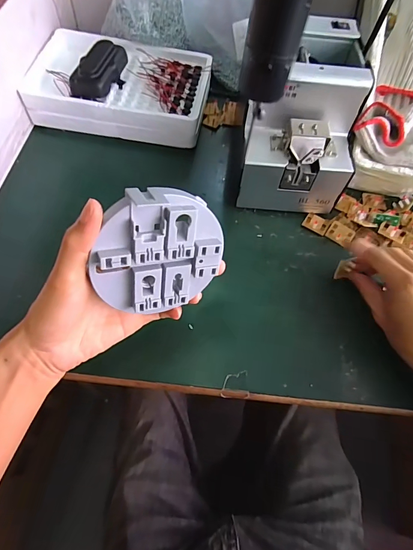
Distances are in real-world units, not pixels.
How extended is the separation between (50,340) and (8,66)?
1.232 feet

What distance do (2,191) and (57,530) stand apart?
0.88m

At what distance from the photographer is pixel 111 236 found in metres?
0.23

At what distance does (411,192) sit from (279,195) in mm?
180

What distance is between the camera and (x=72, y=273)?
23.3 centimetres

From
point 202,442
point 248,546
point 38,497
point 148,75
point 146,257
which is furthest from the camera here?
point 38,497

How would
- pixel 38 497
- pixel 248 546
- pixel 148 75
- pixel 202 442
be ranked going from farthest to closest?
pixel 38 497
pixel 202 442
pixel 148 75
pixel 248 546

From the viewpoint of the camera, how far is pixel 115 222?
227mm

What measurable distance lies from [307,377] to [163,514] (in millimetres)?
259

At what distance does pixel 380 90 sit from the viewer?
18.02 inches

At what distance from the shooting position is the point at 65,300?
24.0 centimetres

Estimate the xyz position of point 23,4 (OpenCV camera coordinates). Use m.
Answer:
(-0.235, -0.348, 0.439)

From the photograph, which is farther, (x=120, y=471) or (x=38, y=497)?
(x=38, y=497)

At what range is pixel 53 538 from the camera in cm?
85.0

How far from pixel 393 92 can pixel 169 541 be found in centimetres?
64.8

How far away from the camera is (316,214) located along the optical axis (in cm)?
43.8

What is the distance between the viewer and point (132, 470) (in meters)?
0.48

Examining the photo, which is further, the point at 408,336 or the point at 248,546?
the point at 248,546

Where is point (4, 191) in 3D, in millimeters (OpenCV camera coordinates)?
(-253, -105, 427)

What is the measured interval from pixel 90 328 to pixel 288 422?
0.37 meters

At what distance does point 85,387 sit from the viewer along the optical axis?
973mm

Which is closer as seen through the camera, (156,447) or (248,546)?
(248,546)

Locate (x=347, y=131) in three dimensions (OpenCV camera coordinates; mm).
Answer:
(164, -168, 397)
